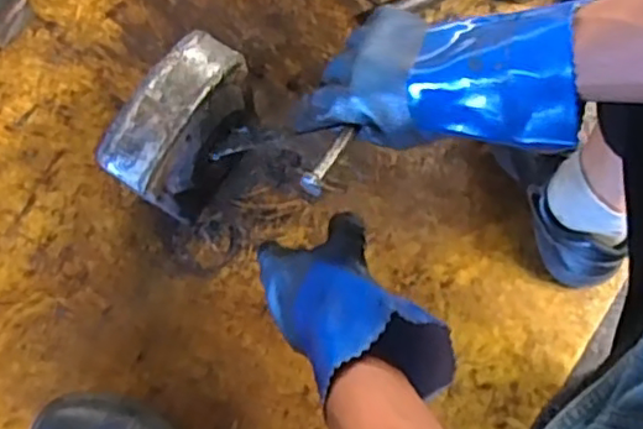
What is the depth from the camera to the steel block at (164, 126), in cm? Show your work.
Edge pixels: (234, 49), (137, 196)
Actual size across the view ≈ 18.7 cm
Size in pixels = √((234 - 137)² + (196 - 49)²) = 176 px
Focal length ≈ 700 px
Distance = focal length × actual size / size in pixels = 700 × 18.7 / 176 = 74.4 cm
